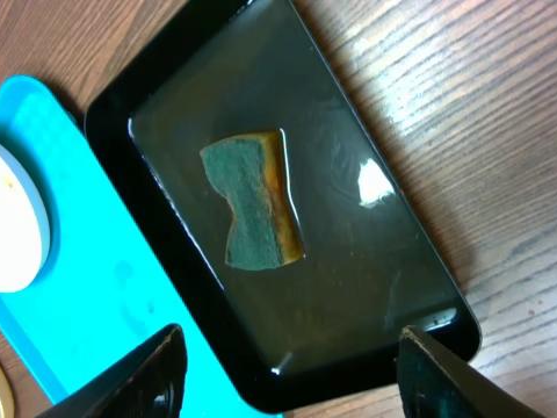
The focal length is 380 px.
[request] Is the turquoise plastic tray at (99, 301) positioned to the left or right of the gripper in this frame?
[reply] left
[request] What is the remaining forward travel for the fingers to reach the black tray at (302, 321) (inches)? Leave out the unit.
[reply] 6.3
[request] Measured only along the gripper's pointing direction, how far away from the fingertips is the turquoise plastic tray at (99, 301) (inches)? Leave out the unit.
[reply] 9.5
